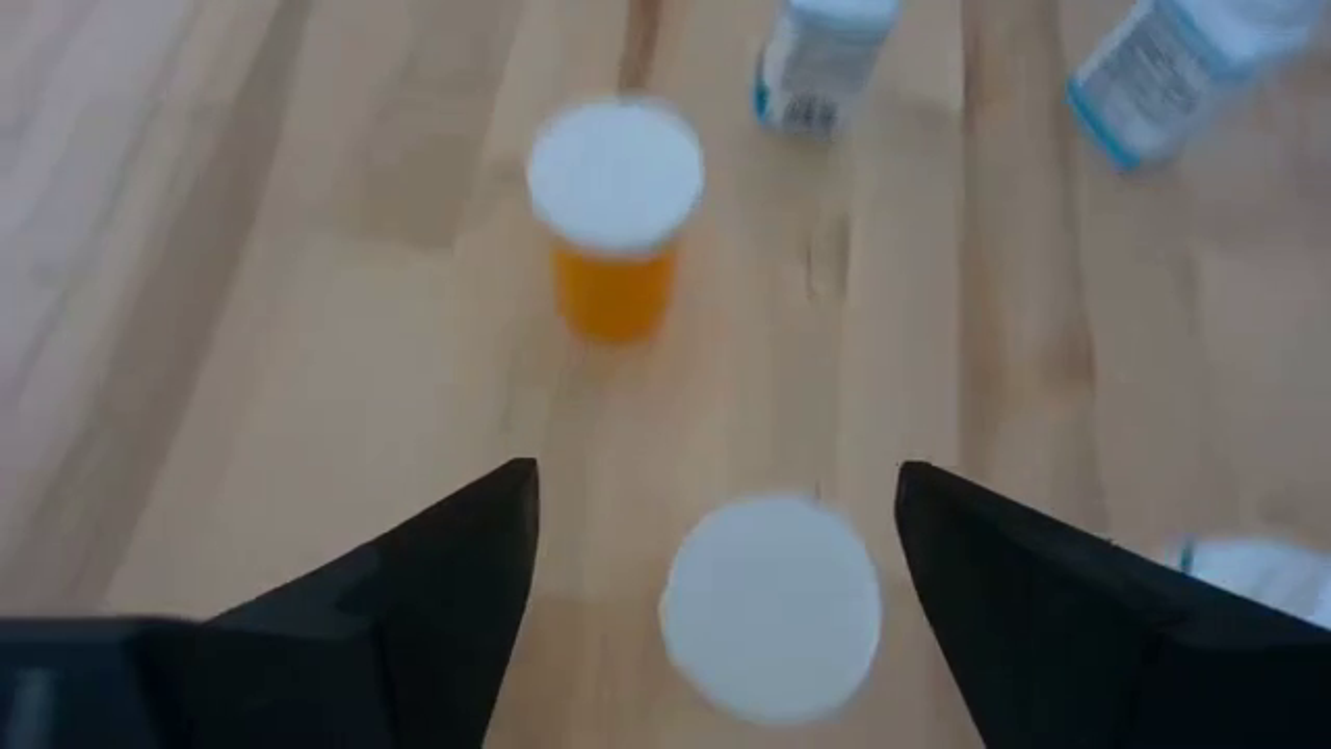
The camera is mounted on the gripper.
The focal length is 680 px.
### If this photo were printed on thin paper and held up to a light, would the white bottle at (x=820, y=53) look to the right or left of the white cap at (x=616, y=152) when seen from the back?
left

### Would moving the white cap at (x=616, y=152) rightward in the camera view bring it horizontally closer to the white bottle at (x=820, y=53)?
yes

